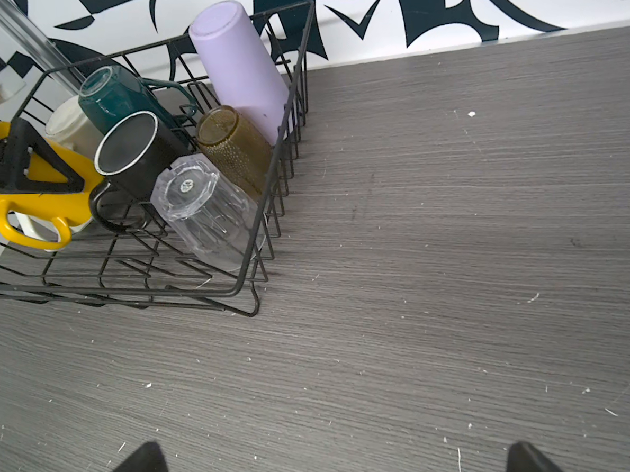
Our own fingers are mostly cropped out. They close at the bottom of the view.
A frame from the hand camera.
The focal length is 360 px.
(1) Which side would I find the black mug at (x=139, y=150) on relative to my fingers, left or right?
Solution: Left
(2) Which side would I find the lilac tumbler at (x=249, y=83) on relative to my fingers, left or right?
Solution: Left
(3) Along the direction of approach, how far does the lilac tumbler at (x=249, y=83) lie ahead of the tips?
Solution: Roughly 352 mm
(4) camera view, up or down, to get the fingers pointed at the black mug at (x=139, y=150)
Solution: Up
